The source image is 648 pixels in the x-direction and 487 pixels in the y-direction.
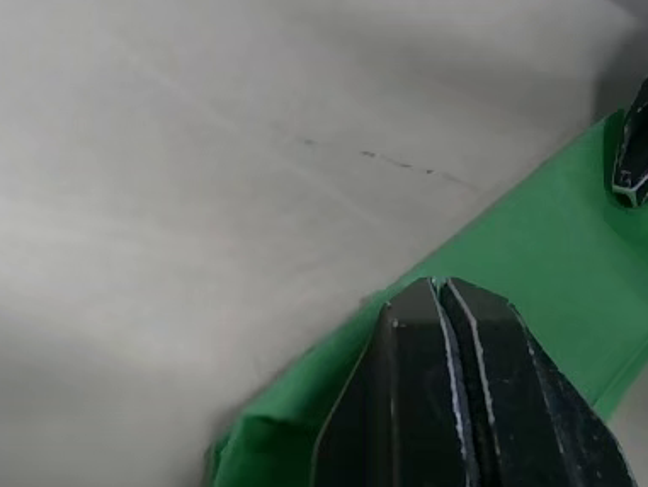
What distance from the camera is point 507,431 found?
0.062m

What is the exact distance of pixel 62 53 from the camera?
0.118 meters

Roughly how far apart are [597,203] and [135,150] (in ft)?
0.263

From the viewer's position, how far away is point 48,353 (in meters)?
0.089

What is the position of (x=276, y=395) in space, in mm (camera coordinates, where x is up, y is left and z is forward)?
(-20, 6, 87)

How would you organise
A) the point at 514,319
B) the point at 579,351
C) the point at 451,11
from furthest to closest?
the point at 451,11
the point at 579,351
the point at 514,319

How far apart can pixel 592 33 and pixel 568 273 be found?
66 millimetres

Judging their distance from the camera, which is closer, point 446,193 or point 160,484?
point 160,484

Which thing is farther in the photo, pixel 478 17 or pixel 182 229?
pixel 478 17

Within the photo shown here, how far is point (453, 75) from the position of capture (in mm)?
133

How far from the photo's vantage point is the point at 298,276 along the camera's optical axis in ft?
0.335

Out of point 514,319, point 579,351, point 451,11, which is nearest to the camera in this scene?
point 514,319

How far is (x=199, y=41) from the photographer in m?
0.125

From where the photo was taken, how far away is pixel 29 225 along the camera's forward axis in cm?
9.9

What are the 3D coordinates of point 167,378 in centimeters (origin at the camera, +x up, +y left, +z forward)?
(-1.8, 2.0, 9.0)

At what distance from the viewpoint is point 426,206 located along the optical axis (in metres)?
0.114

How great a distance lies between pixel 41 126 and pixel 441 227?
65 millimetres

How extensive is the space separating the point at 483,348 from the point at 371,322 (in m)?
0.027

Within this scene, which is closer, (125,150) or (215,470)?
(215,470)

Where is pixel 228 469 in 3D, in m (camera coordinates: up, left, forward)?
(-0.027, 0.011, 0.080)

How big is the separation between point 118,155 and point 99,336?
1.22 inches

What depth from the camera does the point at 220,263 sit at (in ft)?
0.331

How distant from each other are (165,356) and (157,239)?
18 mm
